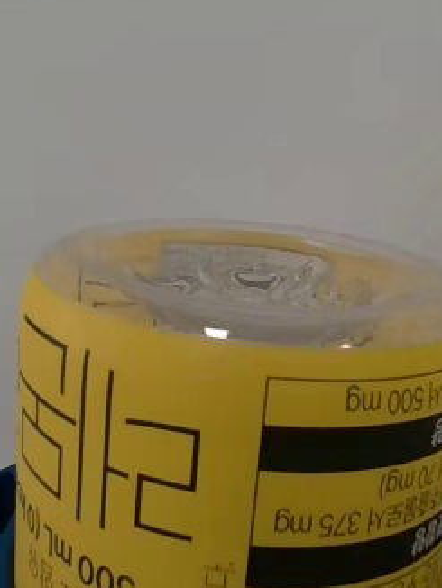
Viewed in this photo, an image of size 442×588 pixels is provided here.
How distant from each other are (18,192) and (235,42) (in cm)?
7.9

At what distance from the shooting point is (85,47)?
19.7cm

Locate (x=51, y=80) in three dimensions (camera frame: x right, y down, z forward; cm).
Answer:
(-4.9, -6.2, 20.1)

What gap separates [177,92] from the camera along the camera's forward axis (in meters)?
0.198

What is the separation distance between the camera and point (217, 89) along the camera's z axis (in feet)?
0.643

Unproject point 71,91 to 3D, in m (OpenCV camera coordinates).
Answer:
(-0.044, -0.059, 0.201)

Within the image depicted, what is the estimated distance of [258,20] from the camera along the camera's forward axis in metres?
0.189

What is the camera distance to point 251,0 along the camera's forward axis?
188 mm

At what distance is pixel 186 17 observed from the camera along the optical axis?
191mm

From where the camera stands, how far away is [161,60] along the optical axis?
0.196 meters

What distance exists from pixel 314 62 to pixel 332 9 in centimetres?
1.5

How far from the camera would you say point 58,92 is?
20.2 cm

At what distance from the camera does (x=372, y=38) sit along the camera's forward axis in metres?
0.187

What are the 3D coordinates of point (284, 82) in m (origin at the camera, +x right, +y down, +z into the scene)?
(0.018, -0.059, 0.193)
